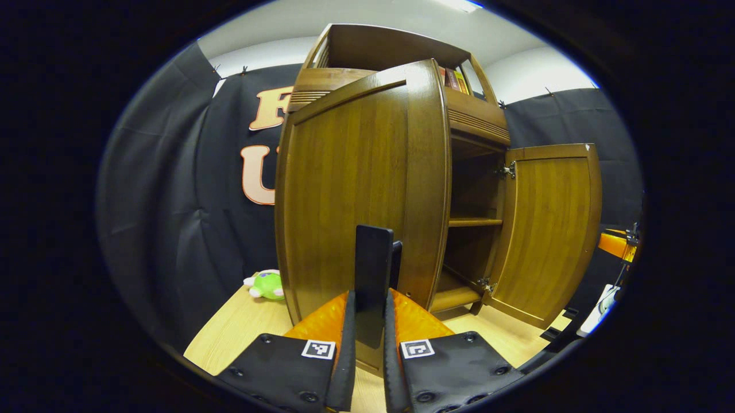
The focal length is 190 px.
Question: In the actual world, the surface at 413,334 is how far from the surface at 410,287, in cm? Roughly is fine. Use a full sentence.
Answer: The real-world distance between the surface at 413,334 and the surface at 410,287 is approximately 7 centimeters.

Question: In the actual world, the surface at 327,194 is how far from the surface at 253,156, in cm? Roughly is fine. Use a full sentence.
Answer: The real-world distance between the surface at 327,194 and the surface at 253,156 is approximately 81 centimeters.

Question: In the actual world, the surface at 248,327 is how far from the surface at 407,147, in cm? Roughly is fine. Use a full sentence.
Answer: The real-world distance between the surface at 248,327 and the surface at 407,147 is approximately 63 centimeters.

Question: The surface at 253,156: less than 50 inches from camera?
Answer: Yep

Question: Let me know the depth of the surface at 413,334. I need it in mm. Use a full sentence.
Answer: Along the camera's viewing axis, the surface at 413,334 is 71 millimeters out.

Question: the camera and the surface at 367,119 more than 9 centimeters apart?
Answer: Yep

